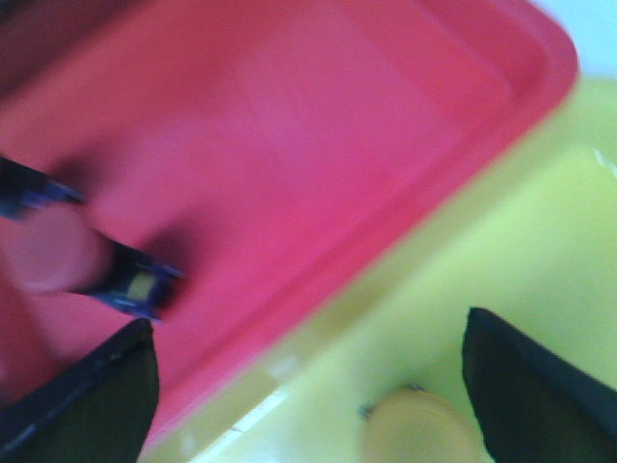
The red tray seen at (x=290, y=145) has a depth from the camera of 27 cm.
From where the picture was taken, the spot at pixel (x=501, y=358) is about 10 cm away.
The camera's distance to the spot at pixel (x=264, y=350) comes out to 21 cm.
